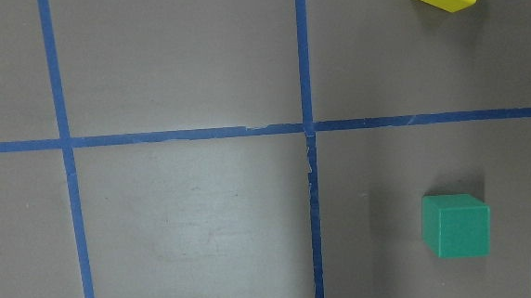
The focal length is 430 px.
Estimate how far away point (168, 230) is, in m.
0.441
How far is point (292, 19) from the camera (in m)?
0.410
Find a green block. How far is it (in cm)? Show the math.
Position in the image: (457, 220)
Edge pixels: (422, 226), (489, 226)
Apparent span = 489 - 422 = 67 px
Actual span ~ 6.3 cm
Depth = focal length * actual span / apparent span = 430 * 6.3 / 67 = 40.4 cm
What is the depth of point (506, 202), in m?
0.451
